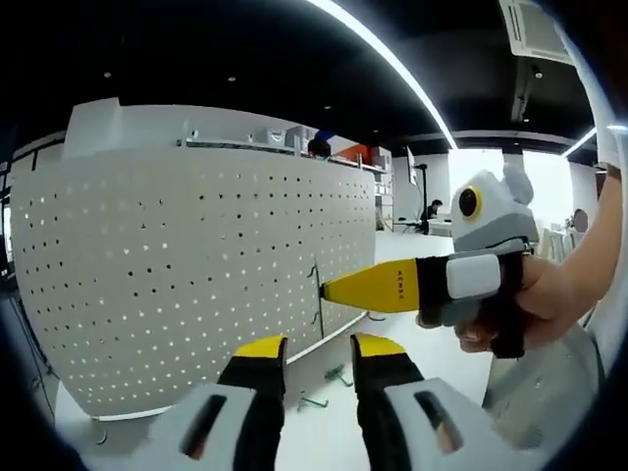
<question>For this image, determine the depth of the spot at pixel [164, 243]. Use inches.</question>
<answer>The camera is separated from the spot at pixel [164, 243] by 7.6 in.</answer>
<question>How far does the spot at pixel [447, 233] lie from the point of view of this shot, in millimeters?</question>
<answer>The distance from the camera to the spot at pixel [447, 233] is 3065 mm.</answer>
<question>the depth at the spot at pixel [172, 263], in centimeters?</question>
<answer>The estimated depth of the spot at pixel [172, 263] from the camera is 20.2 cm.</answer>
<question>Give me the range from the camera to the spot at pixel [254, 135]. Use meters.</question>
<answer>From where the picture was taken, the spot at pixel [254, 135] is about 2.610 m away.</answer>
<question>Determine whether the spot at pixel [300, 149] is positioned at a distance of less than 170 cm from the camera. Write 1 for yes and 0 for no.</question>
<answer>0</answer>
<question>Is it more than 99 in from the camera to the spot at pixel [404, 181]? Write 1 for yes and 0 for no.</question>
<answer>1</answer>
